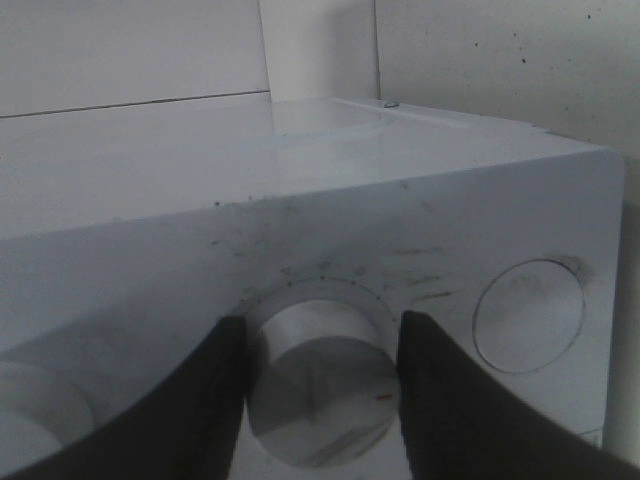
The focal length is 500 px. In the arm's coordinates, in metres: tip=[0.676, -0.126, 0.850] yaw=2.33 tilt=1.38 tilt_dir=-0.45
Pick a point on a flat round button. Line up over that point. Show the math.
Flat round button: pixel (530, 316)
Where the gripper would land: (320, 350)
Gap right in the image: about -0.005 m (measured in the arm's xy plane; from this camera angle, the point appears right of the landing spot)
Gap up in the image: about -0.009 m (measured in the arm's xy plane; from this camera angle, the point appears above the landing spot)
Image right, in the arm's axes = (cos(yaw), sin(yaw)) = (cos(2.33), sin(2.33)) = (-0.688, 0.725)
Image up, in the arm's axes = (-sin(yaw), cos(yaw)) = (-0.725, -0.688)
Move = gap right * image right + gap up * image up = -0.005 * (-0.688, 0.725) + (-0.009) * (-0.725, -0.688) = (0.010, 0.003) m
Target = tip + move = (0.676, -0.126) + (0.010, 0.003) = (0.686, -0.123) m
Distance to move = sqrt(0.010^2 + 0.003^2) = 0.010 m
Already lined up (within 0.02 m)? 0.010 < 0.02, so yes
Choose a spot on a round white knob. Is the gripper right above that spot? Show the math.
Round white knob: pixel (320, 385)
Where the gripper would land: (320, 350)
Gap right in the image: about 0.010 m
Gap up in the image: about 0.000 m
Image right, in the arm's axes = (cos(yaw), sin(yaw)) = (cos(2.33), sin(2.33)) = (-0.688, 0.725)
Image up, in the arm's axes = (-sin(yaw), cos(yaw)) = (-0.725, -0.688)
Move = gap right * image right + gap up * image up = 0.010 * (-0.688, 0.725) + 0.000 * (-0.725, -0.688) = (-0.007, 0.007) m
Target = tip + move = (0.676, -0.126) + (-0.007, 0.007) = (0.669, -0.119) m
Distance to move = sqrt((-0.007)^2 + 0.007^2) = 0.010 m
Lined up (within 0.02 m)? 0.010 < 0.02, so yes
